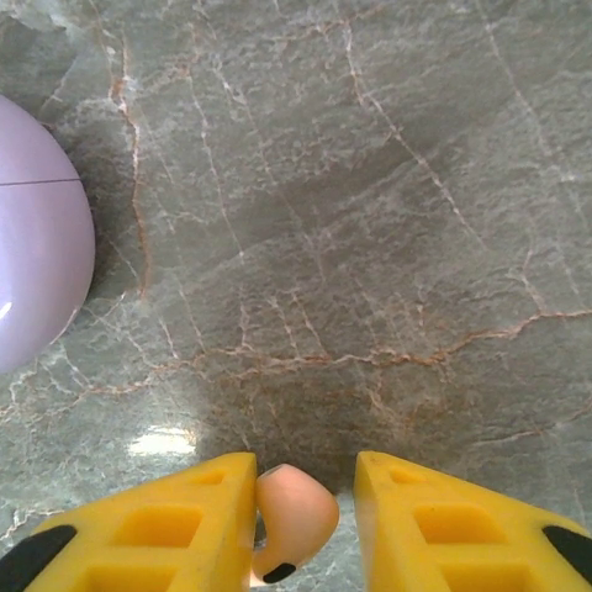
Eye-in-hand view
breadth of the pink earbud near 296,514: 1.4 centimetres
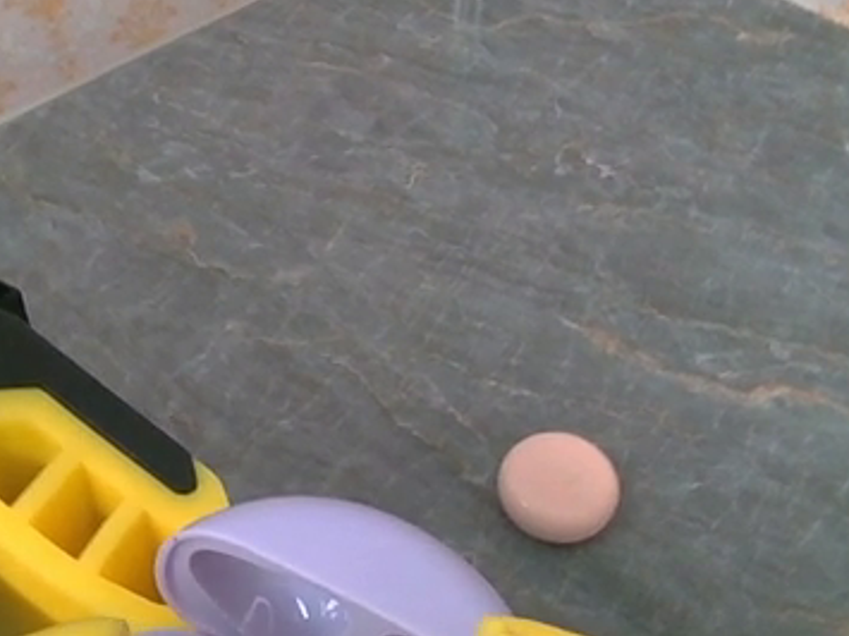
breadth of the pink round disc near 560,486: 5.1 centimetres
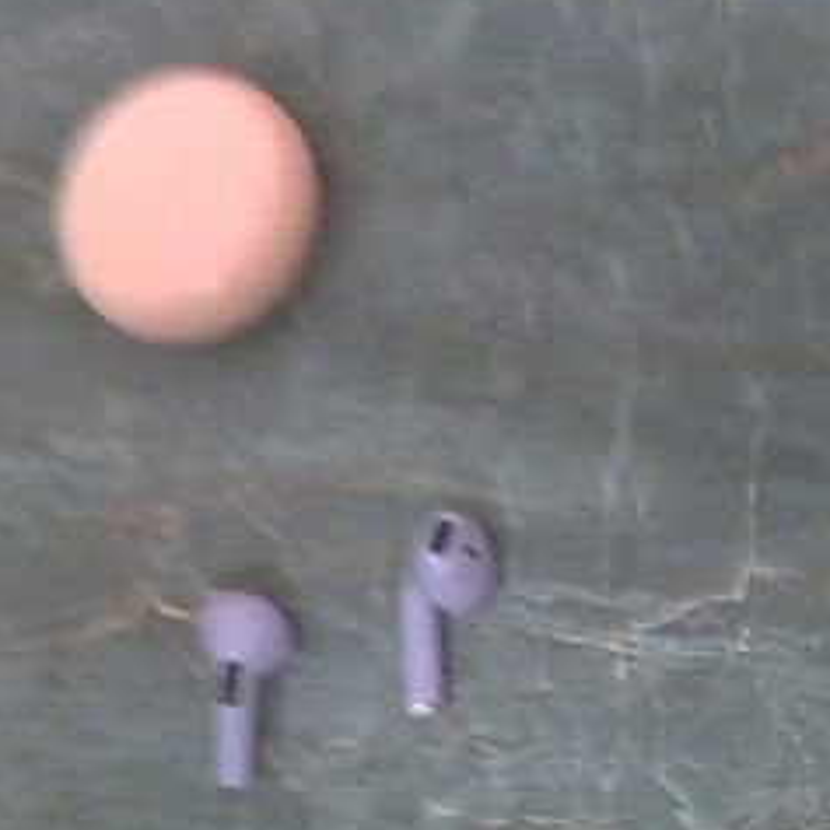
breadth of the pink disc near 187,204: 4.9 centimetres
